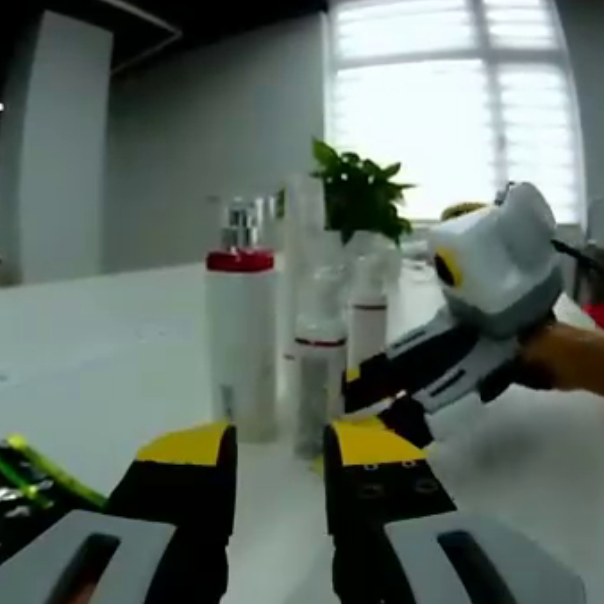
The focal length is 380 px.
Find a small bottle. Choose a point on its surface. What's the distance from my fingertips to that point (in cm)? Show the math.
Where the fingertips would meet: pixel (263, 397), depth ~ 12.4 cm
Small bottle: pixel (238, 268), depth ~ 23.3 cm
Ahead = object depth - fingertip depth = 23.3 - 12.4 = 10.9 cm
Right of the fingertips ~ -1.7 cm
Down from the fingertips ~ -3.9 cm
Total distance = sqrt(ahead**2 + right**2 + down**2) = sqrt(10.9**2 + (-1.7)**2 + (-3.9)**2) = 11.7 cm
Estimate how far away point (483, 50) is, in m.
1.912
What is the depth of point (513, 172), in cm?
189.7
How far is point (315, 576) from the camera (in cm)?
11.8
